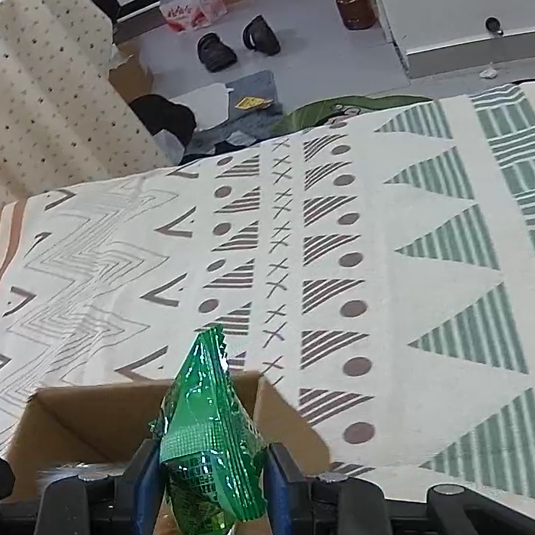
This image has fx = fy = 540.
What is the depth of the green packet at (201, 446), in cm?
13.0
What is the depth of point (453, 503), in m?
0.083
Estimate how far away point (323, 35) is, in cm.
168.9
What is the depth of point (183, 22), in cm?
219.5
